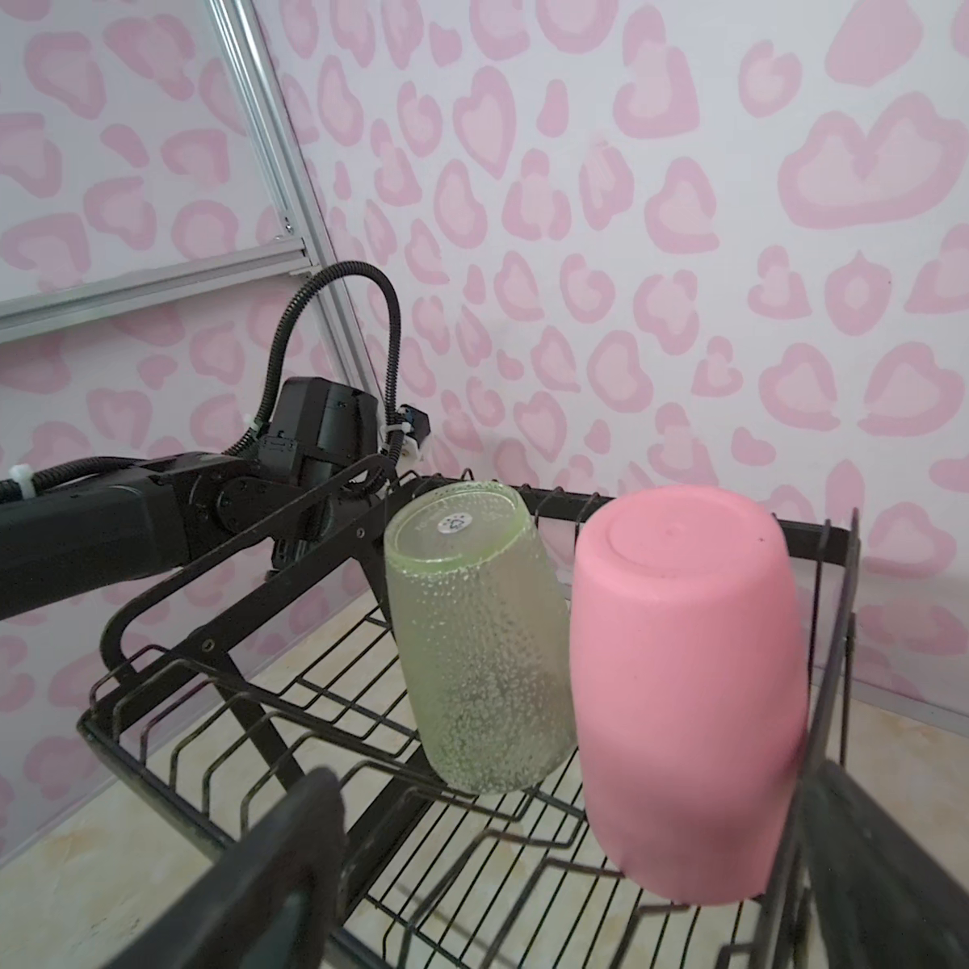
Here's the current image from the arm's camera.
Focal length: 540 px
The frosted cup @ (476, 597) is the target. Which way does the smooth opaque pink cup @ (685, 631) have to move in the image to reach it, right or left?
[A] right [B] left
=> [B] left
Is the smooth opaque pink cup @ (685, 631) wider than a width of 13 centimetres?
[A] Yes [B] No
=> [B] No
